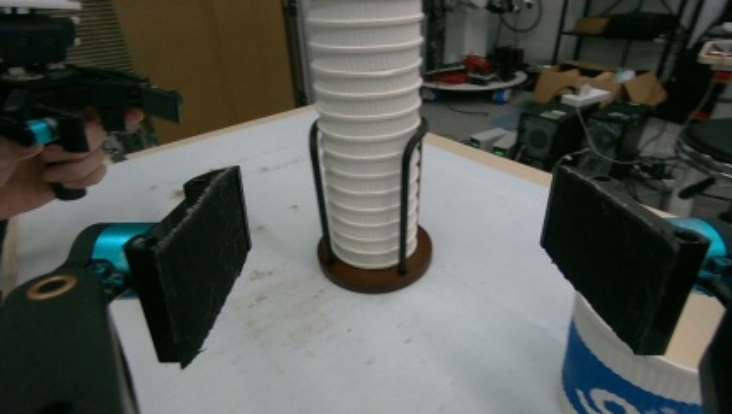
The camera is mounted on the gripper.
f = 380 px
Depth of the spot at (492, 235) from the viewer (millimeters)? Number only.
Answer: 372
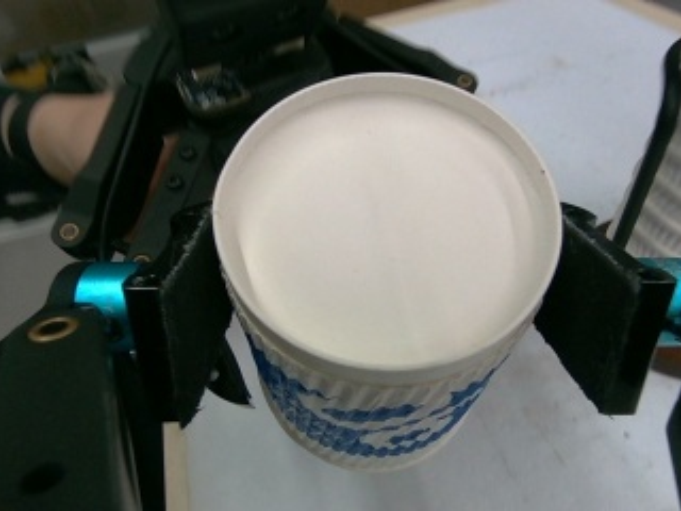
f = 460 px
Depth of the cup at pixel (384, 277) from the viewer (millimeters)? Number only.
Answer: 80
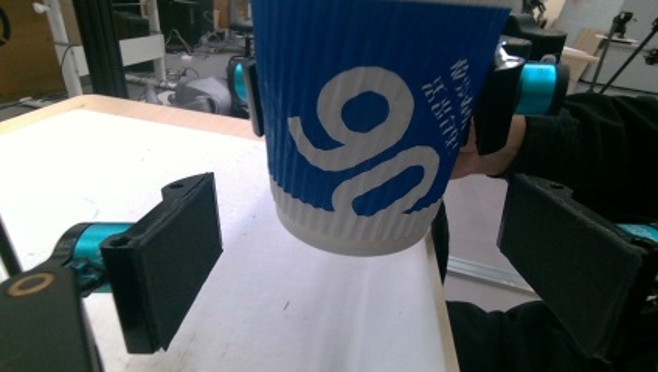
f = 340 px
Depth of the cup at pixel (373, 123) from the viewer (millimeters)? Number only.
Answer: 63
